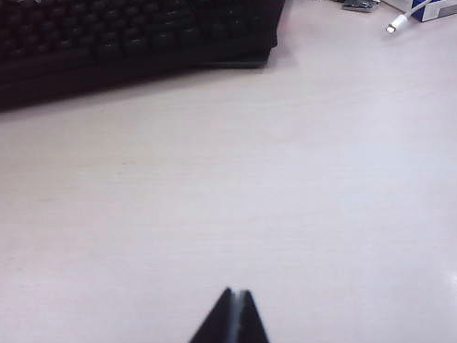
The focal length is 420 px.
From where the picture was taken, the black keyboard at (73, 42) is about 37 centimetres away.
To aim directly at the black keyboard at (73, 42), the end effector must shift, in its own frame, down.
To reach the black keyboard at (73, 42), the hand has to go left.
